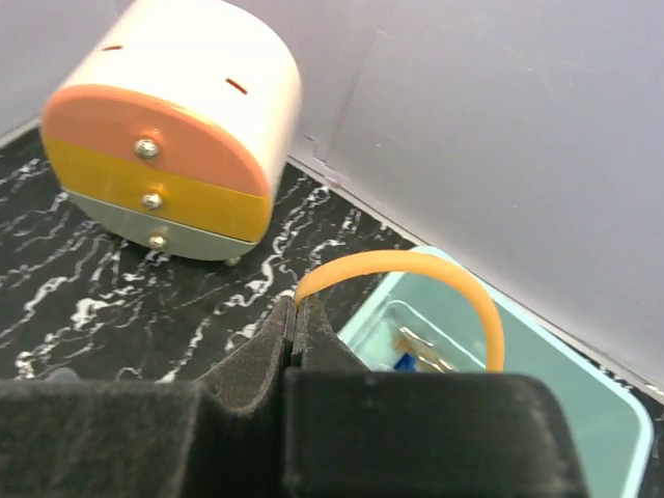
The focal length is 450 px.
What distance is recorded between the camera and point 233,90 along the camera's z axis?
39.6 cm

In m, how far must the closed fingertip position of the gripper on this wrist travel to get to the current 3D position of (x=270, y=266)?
0.450

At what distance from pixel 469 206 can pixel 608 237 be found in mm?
166

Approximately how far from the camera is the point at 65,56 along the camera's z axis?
650 millimetres

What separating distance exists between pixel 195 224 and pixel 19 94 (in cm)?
37.8

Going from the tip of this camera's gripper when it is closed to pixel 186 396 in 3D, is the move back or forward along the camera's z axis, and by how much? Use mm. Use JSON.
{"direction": "back", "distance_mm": 114}

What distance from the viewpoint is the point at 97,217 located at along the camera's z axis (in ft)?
1.665

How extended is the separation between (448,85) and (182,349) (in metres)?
0.427

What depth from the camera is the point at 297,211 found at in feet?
2.126

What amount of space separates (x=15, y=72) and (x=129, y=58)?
34.6cm

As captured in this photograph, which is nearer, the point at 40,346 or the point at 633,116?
the point at 633,116

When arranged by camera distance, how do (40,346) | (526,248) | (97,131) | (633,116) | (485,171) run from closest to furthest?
(97,131) → (633,116) → (40,346) → (485,171) → (526,248)

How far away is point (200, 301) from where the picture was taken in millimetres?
545

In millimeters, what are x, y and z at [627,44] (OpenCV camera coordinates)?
(260, -181, 401)

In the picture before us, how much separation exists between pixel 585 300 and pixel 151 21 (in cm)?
61.7

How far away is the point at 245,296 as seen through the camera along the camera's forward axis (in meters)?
0.563

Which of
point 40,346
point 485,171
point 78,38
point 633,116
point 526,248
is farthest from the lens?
point 78,38

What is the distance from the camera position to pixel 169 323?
52.4cm

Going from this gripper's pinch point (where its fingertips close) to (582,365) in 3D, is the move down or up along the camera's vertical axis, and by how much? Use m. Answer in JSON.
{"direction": "down", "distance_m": 0.097}

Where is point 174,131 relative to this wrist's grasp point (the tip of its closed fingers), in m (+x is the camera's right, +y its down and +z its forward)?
(-0.121, -0.118, 0.227)

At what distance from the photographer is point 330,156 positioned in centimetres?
68.0

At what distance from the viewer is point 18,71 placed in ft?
1.961

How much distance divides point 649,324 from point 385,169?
15.77 inches

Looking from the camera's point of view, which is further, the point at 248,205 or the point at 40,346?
the point at 40,346

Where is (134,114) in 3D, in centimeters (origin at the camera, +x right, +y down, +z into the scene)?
(-16.5, -11.2, 36.9)

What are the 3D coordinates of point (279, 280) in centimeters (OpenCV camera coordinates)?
(-6.9, 4.1, 58.6)

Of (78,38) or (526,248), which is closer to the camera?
(526,248)
